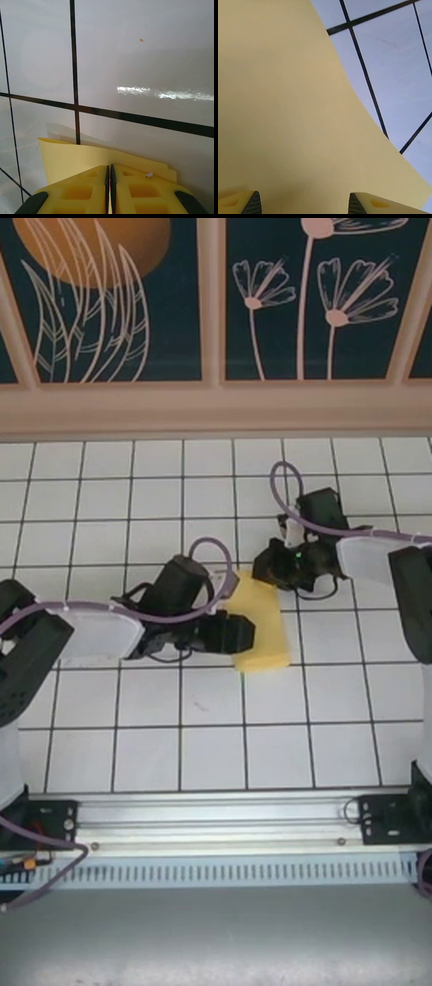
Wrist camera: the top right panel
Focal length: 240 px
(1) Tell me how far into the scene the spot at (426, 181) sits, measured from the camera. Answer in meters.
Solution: The spot at (426, 181) sits about 0.210 meters away.
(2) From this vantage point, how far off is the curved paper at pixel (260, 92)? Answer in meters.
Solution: Close to 0.103 meters.
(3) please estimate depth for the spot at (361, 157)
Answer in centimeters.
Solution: 14.9 centimeters.
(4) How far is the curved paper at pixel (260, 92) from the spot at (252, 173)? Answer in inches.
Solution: 1.4 inches
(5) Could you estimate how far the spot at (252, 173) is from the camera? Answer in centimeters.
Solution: 9.6 centimeters or so.
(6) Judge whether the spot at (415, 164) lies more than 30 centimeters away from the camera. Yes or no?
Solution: no
